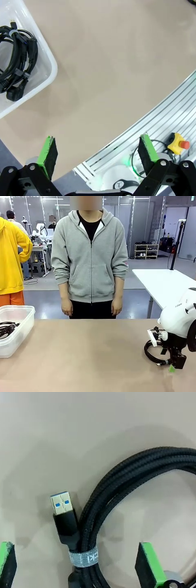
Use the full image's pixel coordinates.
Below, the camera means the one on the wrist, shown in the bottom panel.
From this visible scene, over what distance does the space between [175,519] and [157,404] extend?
0.293 ft

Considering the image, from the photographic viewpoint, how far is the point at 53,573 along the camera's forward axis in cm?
16.4

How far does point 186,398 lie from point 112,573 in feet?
0.492

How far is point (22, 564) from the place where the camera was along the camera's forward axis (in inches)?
6.22

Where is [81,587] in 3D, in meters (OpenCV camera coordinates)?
(-0.011, 0.076, 0.157)

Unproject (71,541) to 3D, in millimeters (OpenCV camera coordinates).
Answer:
(-17, 34, 140)

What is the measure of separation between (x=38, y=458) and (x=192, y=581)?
0.582 feet

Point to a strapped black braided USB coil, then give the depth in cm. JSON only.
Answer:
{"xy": [158, 525], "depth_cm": 16.6}

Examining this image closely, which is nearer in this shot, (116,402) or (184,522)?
(116,402)

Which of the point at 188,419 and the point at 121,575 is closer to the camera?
the point at 188,419

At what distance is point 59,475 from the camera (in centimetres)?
14.5

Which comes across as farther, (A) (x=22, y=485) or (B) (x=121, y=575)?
(B) (x=121, y=575)

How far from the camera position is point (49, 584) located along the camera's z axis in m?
0.166

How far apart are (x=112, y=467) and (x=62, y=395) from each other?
0.059m

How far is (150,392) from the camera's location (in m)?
0.140

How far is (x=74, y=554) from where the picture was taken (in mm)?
139

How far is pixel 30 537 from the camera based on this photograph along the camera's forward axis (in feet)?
0.502

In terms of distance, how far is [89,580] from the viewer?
5.90 inches
